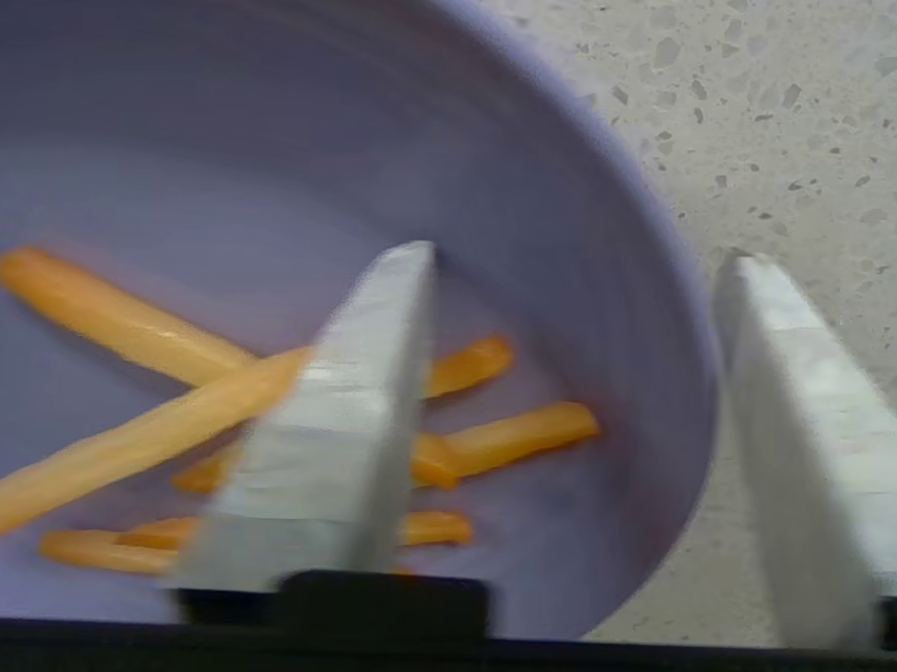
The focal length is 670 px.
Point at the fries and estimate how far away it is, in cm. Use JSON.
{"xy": [117, 319], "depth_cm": 12.7}
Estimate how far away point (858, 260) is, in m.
0.135
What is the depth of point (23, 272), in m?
0.125
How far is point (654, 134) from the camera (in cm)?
11.8
